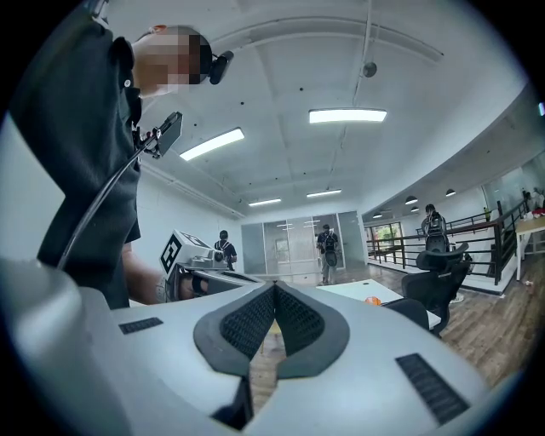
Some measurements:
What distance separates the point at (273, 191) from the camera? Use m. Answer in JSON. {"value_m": 5.419}
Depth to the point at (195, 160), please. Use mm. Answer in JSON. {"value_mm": 3071}
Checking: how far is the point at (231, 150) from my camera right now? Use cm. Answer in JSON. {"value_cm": 299.6}
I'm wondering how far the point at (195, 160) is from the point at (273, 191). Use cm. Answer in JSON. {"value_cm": 323.5}
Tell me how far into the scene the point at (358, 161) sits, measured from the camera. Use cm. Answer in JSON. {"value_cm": 351.7}
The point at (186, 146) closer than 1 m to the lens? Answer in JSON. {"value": false}
